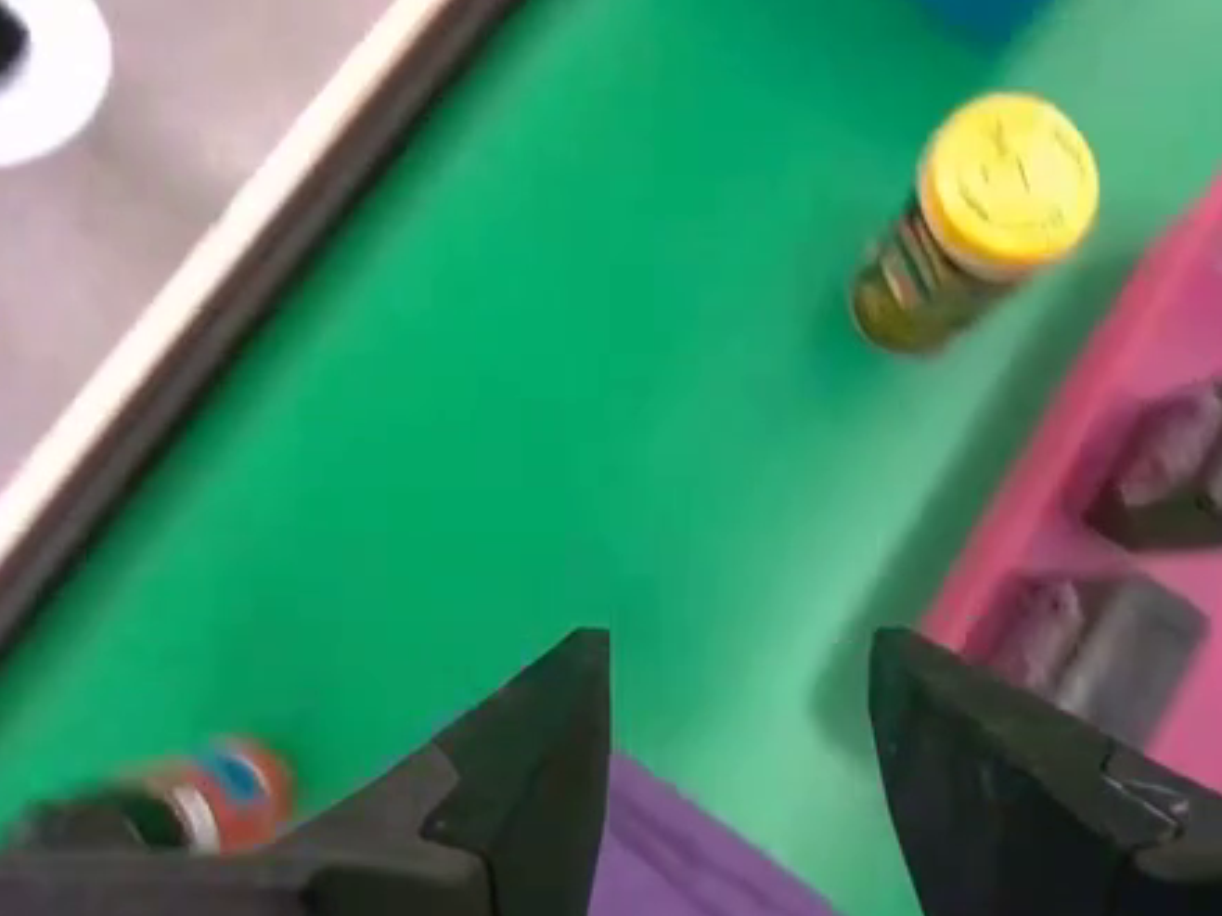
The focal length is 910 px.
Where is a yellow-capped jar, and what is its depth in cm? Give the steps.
Location: (997, 215)
Endpoints: (915, 191), (1033, 269)
Apparent span = sqrt((1033 - 915)**2 + (269 - 191)**2) = 141 px
Actual span ~ 4.1 cm
Distance = focal length * actual span / apparent span = 910 * 4.1 / 141 = 26.5 cm
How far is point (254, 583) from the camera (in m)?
0.34
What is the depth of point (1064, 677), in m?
0.27
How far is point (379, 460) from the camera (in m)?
0.35
